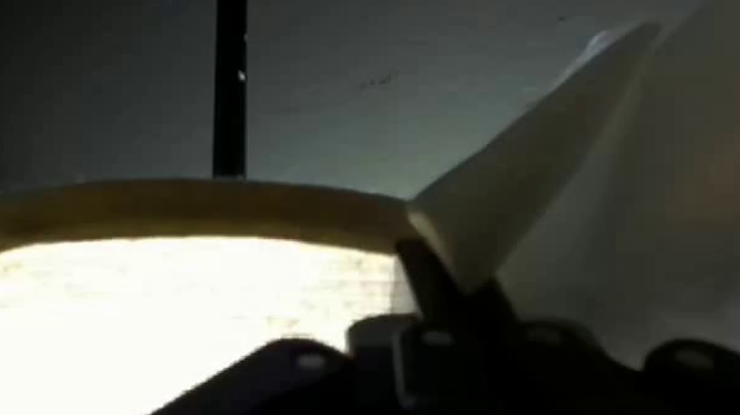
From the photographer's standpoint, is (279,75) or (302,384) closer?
(302,384)

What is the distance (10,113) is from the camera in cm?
71.1

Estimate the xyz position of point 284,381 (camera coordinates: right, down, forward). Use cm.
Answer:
(-1.1, 2.2, 11.6)

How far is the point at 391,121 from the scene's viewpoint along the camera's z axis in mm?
539

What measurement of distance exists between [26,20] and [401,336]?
0.69 m

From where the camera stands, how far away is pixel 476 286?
151mm

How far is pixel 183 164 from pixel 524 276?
50.5cm

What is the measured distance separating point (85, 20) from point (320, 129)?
0.27 meters

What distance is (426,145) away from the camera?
21.01 inches

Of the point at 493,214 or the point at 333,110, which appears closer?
the point at 493,214

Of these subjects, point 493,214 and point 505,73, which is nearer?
point 493,214

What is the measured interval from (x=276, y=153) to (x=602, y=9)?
20.4cm

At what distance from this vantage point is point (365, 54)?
1.784ft

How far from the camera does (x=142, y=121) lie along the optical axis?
0.66m

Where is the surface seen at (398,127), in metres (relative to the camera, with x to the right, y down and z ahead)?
(0.016, -0.047, 0.539)

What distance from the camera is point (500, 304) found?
0.479 feet

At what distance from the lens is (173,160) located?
64.4 cm

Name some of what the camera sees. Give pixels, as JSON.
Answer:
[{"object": "shade", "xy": [63, 339]}]
